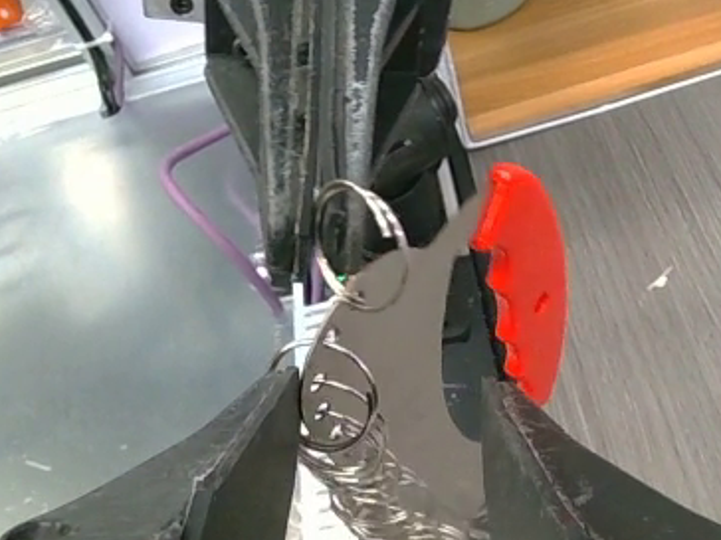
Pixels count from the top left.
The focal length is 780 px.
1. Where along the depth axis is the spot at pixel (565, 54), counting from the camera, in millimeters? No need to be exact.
Roughly 616mm.
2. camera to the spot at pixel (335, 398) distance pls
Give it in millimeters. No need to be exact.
Roughly 150mm.
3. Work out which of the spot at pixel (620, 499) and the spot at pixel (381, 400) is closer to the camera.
Going with the spot at pixel (620, 499).
